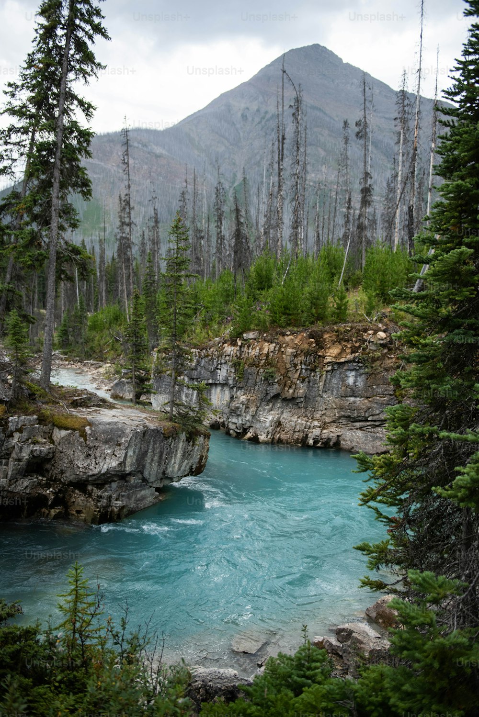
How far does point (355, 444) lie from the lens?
71.3ft

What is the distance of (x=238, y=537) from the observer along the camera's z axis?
12.5m

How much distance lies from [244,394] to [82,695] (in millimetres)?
20715

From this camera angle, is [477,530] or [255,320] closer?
[477,530]

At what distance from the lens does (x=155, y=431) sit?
13.7 m

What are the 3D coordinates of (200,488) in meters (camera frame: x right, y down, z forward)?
(-1.68, 5.59, 16.61)

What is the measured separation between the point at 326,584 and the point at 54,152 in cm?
1709

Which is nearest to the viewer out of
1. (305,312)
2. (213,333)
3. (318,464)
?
(318,464)

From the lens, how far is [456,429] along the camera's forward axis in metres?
5.67

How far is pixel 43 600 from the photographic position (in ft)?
28.6

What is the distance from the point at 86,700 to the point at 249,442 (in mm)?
20538

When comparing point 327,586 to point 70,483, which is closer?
point 327,586

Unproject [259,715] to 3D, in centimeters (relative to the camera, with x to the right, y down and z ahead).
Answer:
(21, 371, 401)

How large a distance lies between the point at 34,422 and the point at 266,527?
329 inches

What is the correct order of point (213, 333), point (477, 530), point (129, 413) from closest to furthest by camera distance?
point (477, 530) < point (129, 413) < point (213, 333)

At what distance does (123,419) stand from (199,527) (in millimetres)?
4584

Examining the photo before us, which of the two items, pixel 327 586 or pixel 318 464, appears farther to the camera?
pixel 318 464

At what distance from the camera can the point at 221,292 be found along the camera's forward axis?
30984 millimetres

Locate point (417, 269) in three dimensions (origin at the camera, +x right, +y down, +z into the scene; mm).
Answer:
(10919, -5467, 23641)

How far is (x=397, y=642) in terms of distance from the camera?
3893 mm

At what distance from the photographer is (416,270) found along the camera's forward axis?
76.5 feet

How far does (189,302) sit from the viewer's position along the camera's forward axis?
1681cm

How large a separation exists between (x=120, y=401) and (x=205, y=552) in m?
19.9
